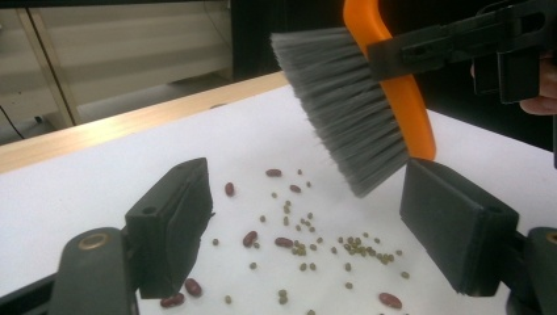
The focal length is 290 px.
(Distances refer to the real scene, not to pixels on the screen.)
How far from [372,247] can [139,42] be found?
143.3 centimetres

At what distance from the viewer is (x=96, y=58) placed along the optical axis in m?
1.23

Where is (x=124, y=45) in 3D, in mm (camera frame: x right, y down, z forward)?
(-699, -509, 1280)

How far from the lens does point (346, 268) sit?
8.74 inches

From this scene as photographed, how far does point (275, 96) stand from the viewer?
48.0cm

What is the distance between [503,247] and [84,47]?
4.903 feet

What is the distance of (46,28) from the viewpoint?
107.0 cm

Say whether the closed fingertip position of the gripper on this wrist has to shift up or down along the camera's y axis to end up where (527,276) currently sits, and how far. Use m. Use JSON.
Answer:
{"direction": "down", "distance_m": 0.017}

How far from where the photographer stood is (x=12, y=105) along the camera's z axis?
1.07 metres

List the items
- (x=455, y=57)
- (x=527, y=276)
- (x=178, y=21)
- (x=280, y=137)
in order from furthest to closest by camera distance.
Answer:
(x=178, y=21) > (x=280, y=137) > (x=455, y=57) > (x=527, y=276)

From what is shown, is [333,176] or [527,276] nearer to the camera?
[527,276]

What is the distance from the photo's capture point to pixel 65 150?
351 millimetres

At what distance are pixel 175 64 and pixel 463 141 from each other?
1.41 meters

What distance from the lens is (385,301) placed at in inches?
7.99

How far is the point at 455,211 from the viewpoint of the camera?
0.07m

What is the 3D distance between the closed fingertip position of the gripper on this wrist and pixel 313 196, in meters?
0.18

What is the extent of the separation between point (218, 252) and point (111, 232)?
0.17 m

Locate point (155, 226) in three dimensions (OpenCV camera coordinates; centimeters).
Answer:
(-2.8, 1.6, 6.6)

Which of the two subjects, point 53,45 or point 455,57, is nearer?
point 455,57

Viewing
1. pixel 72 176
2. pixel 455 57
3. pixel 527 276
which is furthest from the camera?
pixel 72 176

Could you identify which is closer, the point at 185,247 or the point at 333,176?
the point at 185,247

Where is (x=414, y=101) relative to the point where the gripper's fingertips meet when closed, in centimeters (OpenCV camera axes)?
(7.4, -4.2, 6.2)

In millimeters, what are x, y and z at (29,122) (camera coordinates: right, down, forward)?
(-1231, -173, 1397)

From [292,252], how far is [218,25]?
5.030ft

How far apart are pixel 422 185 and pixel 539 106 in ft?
0.49

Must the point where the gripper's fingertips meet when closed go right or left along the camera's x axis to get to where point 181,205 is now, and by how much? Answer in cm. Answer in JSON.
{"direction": "left", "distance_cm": 3.5}

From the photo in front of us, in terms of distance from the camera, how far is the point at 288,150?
352 millimetres
